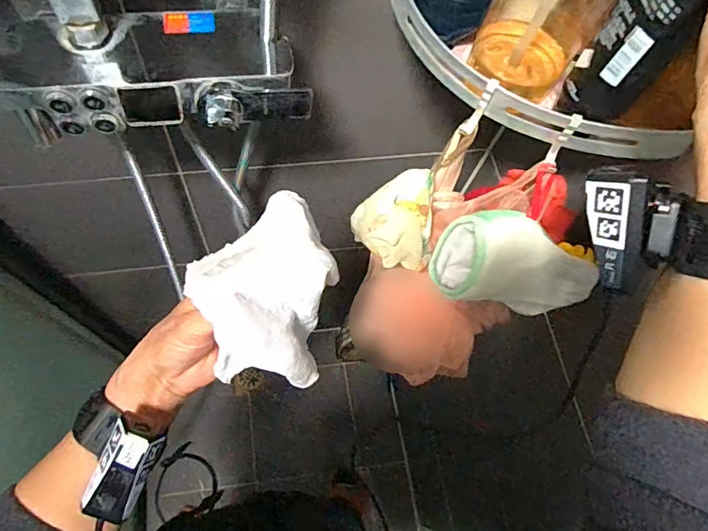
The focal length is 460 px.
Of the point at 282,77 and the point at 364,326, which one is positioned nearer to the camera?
the point at 282,77

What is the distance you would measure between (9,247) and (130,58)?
1.717ft

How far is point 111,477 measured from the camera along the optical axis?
292 millimetres

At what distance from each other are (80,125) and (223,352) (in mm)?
227

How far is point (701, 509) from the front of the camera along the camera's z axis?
0.227m

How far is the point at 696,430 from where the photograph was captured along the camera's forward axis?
23.7 centimetres

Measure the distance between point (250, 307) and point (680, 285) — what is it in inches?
9.47

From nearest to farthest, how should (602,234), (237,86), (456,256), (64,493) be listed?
1. (602,234)
2. (64,493)
3. (237,86)
4. (456,256)

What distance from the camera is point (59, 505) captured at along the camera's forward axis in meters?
0.308

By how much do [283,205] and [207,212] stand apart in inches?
17.40

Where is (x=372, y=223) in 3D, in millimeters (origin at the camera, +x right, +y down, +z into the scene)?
(19, -46, 519)

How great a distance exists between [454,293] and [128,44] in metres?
0.357

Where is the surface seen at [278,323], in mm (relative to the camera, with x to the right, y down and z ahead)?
(-55, 42, 333)

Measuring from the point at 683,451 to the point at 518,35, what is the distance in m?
0.300

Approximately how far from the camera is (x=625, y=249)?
0.889 feet

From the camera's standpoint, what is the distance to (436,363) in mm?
549

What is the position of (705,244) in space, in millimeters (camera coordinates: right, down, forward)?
(163, -10, 231)

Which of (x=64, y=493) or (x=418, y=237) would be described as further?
(x=418, y=237)

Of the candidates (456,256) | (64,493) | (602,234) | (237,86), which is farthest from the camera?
(456,256)

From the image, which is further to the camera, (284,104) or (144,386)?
(284,104)

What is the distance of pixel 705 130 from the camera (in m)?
0.228

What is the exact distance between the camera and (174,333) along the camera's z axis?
316mm

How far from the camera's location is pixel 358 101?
0.575 metres
